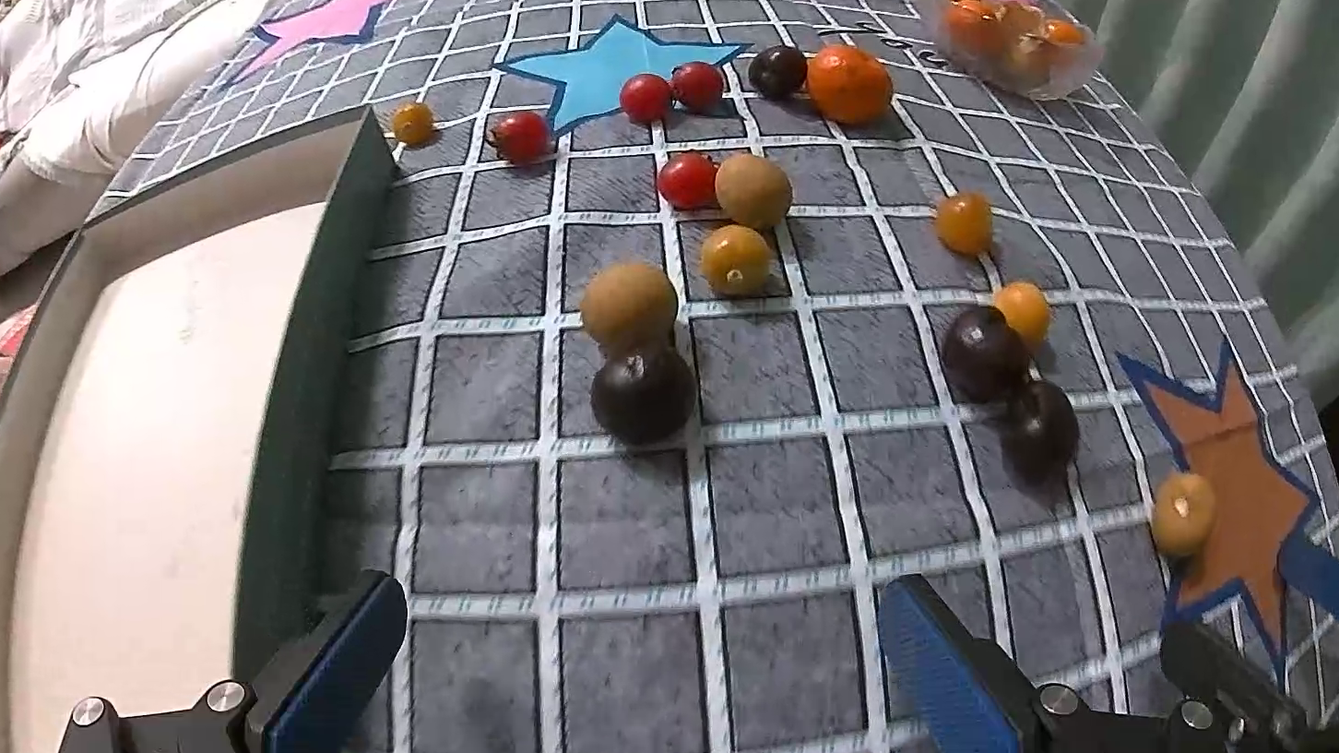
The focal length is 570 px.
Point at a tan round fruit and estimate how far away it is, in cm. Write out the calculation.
Location: (631, 304)
Edges: (583, 319), (675, 292)
Size in pixels = √((675 - 583)² + (319 - 292)²) = 96 px
True size ≈ 2.6 cm
Distance = focal length × true size / size in pixels = 570 × 2.6 / 96 = 15.4 cm
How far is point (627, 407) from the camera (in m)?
0.14
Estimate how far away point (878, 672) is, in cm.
12.0
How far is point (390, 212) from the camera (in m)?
0.20
